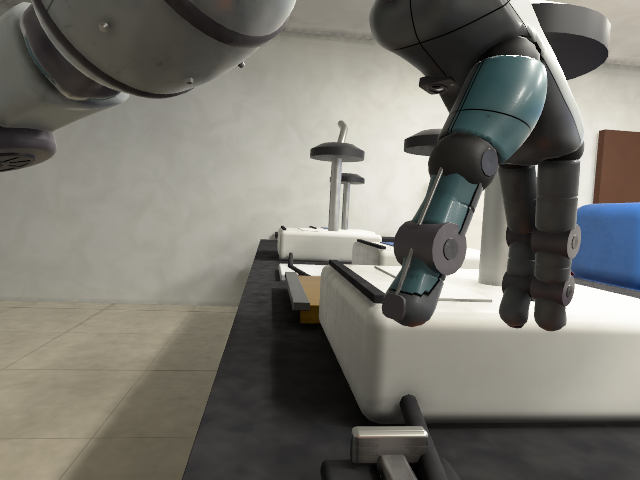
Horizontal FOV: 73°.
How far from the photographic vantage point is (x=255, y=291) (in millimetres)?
1468

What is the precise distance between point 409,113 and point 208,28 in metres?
5.277

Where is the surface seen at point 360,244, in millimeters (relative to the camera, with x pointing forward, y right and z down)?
(1933, 180, 20)

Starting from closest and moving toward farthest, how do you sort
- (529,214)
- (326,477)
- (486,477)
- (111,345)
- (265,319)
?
(529,214), (326,477), (486,477), (265,319), (111,345)

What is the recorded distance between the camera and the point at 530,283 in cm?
29.3

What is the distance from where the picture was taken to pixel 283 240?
2.438 meters

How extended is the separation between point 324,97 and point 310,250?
123.57 inches

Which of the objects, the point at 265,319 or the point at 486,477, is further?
the point at 265,319

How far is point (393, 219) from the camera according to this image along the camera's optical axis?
5.266 m

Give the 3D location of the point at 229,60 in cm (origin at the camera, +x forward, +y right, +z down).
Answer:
(28.6, -5.9, -11.8)

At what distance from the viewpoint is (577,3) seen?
4.048m

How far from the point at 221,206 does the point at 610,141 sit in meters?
4.807

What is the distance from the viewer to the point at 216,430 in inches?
20.83

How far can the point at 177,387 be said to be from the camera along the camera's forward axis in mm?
2721

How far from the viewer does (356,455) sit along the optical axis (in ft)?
1.345

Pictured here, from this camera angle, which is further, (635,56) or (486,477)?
(635,56)

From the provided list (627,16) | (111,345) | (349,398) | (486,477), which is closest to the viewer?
(486,477)

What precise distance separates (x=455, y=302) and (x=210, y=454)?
0.373 m

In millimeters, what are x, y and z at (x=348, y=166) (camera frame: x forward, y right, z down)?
(5163, 338, -871)

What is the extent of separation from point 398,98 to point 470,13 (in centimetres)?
529.9

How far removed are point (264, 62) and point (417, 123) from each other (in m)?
1.927

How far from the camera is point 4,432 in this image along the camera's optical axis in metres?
2.093

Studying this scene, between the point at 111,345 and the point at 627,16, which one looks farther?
the point at 627,16
